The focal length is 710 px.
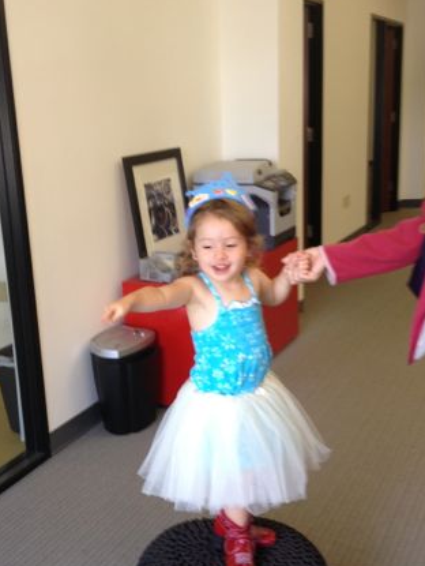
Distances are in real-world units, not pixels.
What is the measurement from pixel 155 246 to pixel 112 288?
361mm

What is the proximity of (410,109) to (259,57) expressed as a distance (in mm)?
4942

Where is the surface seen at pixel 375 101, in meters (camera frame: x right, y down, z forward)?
(1.82, -2.02, 8.21)

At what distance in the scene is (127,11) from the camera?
11.7 feet

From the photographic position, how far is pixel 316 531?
8.23ft

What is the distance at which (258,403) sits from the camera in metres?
1.84

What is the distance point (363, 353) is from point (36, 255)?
2215 millimetres

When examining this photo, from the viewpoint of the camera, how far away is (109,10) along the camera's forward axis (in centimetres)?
343

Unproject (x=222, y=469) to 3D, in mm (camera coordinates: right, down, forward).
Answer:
(26, 465, 1754)

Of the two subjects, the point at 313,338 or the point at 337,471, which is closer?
the point at 337,471

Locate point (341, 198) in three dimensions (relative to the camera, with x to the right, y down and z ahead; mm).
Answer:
(1233, -807, 6977)

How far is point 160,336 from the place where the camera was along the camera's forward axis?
11.4 ft

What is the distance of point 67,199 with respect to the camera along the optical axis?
3181mm

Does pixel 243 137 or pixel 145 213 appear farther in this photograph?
pixel 243 137

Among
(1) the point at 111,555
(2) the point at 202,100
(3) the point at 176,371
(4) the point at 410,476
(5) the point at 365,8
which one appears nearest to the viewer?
(1) the point at 111,555

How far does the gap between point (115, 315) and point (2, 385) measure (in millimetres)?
1758

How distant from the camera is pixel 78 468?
3.00m

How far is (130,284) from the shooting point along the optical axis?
142 inches

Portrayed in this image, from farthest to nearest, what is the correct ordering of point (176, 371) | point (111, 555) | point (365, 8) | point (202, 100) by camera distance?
1. point (365, 8)
2. point (202, 100)
3. point (176, 371)
4. point (111, 555)

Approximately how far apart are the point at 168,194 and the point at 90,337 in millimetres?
975

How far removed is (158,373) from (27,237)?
964 mm

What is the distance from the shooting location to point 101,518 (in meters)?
2.60

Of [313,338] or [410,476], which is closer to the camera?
[410,476]
